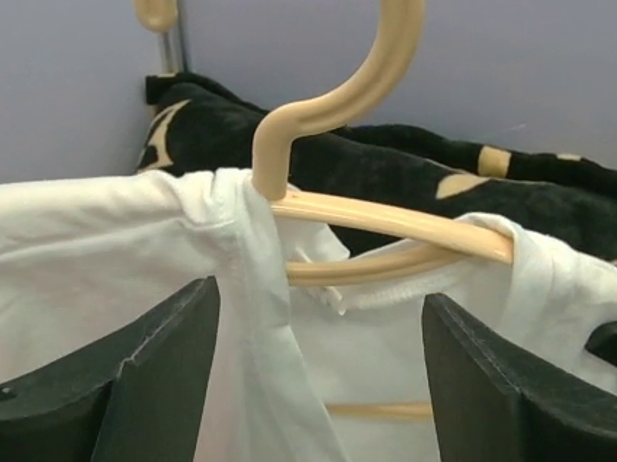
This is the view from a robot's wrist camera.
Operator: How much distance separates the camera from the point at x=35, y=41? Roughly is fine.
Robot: 609mm
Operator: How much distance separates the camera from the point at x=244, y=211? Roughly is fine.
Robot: 159mm
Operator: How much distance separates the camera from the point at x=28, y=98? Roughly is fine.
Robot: 620mm
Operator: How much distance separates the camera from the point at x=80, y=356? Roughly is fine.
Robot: 92mm
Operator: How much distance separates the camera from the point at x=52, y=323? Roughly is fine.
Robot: 171mm
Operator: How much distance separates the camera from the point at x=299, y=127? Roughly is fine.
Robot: 147mm
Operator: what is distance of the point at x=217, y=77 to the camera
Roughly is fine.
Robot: 786mm
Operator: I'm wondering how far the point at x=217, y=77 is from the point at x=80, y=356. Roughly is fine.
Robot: 737mm
